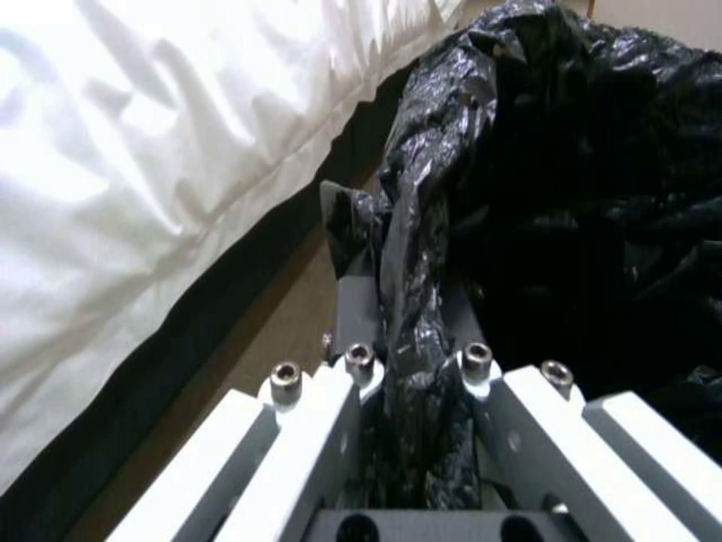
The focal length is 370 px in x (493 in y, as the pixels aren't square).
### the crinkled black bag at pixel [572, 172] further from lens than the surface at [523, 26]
Yes

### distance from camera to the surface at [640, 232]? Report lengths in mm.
~172 mm

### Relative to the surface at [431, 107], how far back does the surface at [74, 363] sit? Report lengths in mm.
~155 mm

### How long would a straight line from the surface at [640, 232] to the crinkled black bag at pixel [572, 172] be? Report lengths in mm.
~40 mm

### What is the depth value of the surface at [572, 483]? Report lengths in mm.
~68 mm

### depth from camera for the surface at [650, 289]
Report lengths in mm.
~178 mm

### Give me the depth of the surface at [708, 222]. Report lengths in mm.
~161 mm

